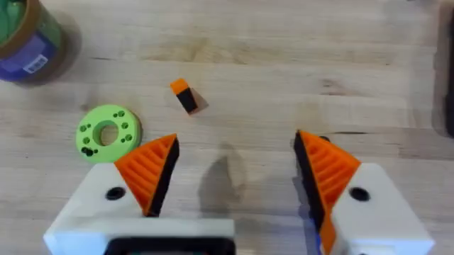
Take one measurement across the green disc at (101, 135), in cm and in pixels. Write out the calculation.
True size ≈ 8.9 cm
Edge pixels: (79, 151), (134, 114)
Size in the image = √((134 - 79)² + (151 - 114)²) = 66 px
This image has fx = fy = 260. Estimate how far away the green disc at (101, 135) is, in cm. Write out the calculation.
Depth = focal length · true size / size in the image = 260 · 8.9 / 66 = 35.1 cm
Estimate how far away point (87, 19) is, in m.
0.441
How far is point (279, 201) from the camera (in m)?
0.362
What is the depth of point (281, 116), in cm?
39.2
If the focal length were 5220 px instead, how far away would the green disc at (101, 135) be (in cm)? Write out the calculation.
Depth = focal length · true size / size in the image = 5220 · 8.9 / 66 = 703.9 cm
